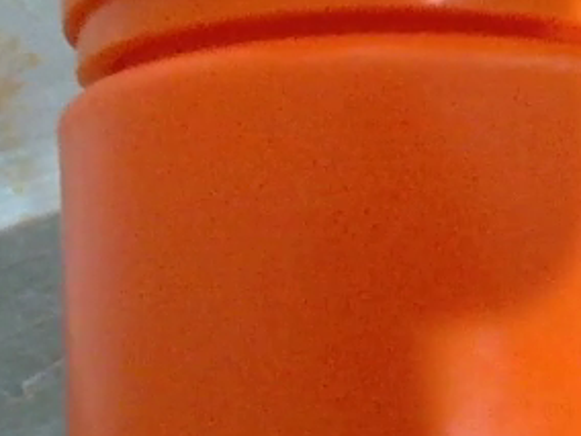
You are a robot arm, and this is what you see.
The orange bottle at x=393, y=406 lies at roughly five centimetres from the camera.
The orange bottle at x=393, y=406 lies at a distance from point x=58, y=86 of about fifty-three centimetres.
In this photo, of point x=414, y=279 and point x=58, y=86, the more distant one is point x=58, y=86.
Along the camera's viewing axis, point x=52, y=240 is fifty-three centimetres out.
